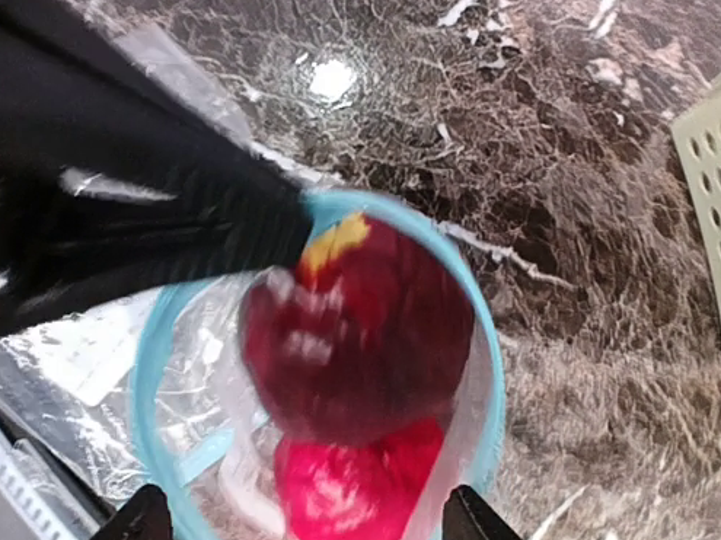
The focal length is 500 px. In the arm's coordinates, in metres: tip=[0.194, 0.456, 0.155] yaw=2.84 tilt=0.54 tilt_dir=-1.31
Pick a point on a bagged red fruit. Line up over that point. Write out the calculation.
Bagged red fruit: at (356, 342)
Going straight down, the gripper lands at: (349, 451)
Gap right in the picture ≈ 0.005 m
Gap up in the picture ≈ 0.032 m
Picture right, in the arm's axes = (cos(yaw), sin(yaw)) = (cos(2.84), sin(2.84)) = (-0.955, 0.297)
Picture up, in the arm's axes = (-sin(yaw), cos(yaw)) = (-0.297, -0.955)
Move = gap right * picture right + gap up * picture up = 0.005 * (-0.955, 0.297) + 0.032 * (-0.297, -0.955) = (-0.014, -0.029) m
New position = tip + move = (0.194, 0.456) + (-0.014, -0.029) = (0.180, 0.427) m
Length of the move = sqrt((-0.014)^2 + (-0.029)^2) = 0.032 m
Lined up before the move (within 0.02 m)? 0.032 >= 0.02, so no
